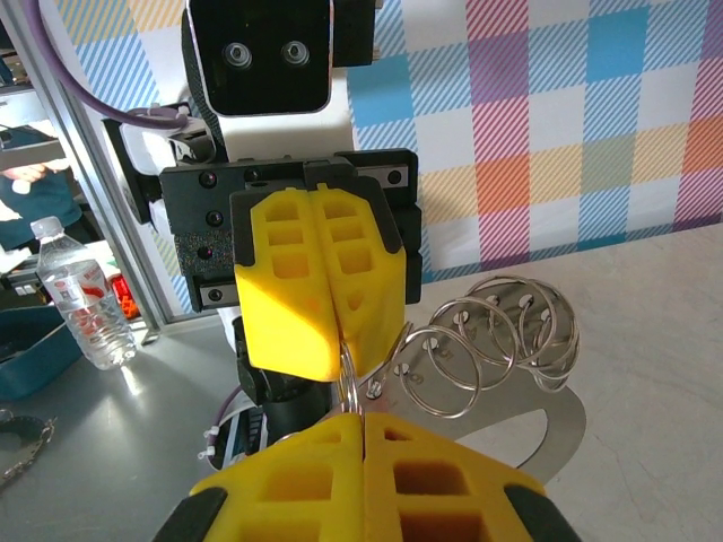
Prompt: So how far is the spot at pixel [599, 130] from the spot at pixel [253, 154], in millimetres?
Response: 689 mm.

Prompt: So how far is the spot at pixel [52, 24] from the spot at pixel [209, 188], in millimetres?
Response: 596 mm.

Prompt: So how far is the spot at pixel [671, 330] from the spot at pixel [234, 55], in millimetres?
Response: 571 mm.

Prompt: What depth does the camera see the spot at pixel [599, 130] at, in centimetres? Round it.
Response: 69 cm.

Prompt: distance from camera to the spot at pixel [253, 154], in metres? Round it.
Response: 0.18 m.

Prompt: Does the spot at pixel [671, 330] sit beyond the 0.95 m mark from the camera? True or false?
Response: False.

